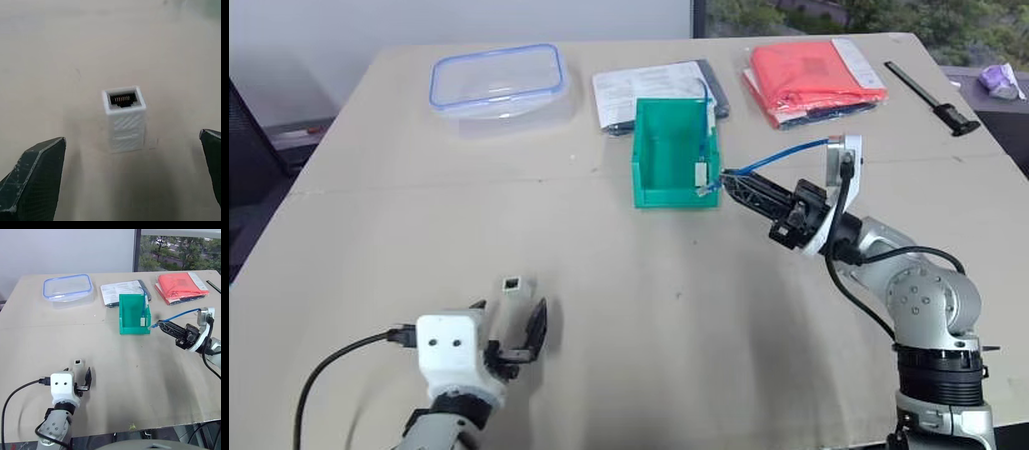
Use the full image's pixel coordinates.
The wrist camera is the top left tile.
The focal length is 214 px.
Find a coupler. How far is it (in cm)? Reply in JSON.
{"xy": [124, 116], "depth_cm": 9.7}
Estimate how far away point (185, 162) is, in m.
0.112
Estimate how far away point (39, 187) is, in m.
0.067
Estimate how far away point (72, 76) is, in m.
0.153
